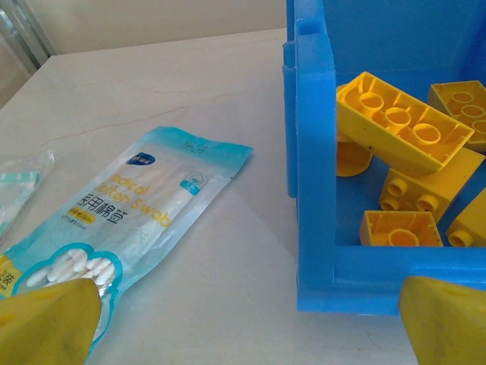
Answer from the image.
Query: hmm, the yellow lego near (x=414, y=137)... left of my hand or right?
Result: Right.
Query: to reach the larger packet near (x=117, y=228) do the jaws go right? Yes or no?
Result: No.
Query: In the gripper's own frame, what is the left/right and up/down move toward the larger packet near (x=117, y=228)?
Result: Left: 7.7 cm; down: 2.9 cm.
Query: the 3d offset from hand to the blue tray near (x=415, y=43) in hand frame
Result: Right: 13.5 cm; up: 6.9 cm; forward: 19.3 cm.
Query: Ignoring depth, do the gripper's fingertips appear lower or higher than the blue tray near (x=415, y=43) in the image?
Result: Lower.
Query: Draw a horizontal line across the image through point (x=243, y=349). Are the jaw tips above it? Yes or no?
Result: Yes.
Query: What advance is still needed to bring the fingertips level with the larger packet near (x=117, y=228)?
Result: 7.7 cm.
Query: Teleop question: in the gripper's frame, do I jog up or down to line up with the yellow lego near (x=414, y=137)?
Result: Up.
